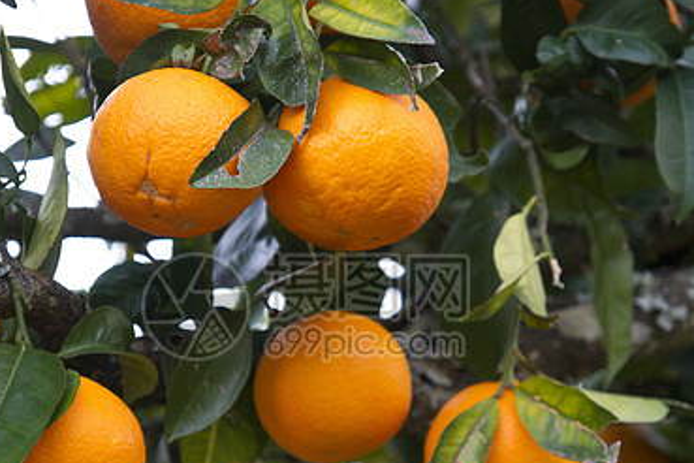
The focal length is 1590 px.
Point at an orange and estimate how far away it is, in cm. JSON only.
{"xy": [360, 170], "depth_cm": 61.9}
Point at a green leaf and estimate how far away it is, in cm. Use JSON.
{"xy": [612, 281], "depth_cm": 81.4}
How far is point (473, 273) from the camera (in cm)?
83.9
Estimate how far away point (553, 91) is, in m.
0.796
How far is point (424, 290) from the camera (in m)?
0.901
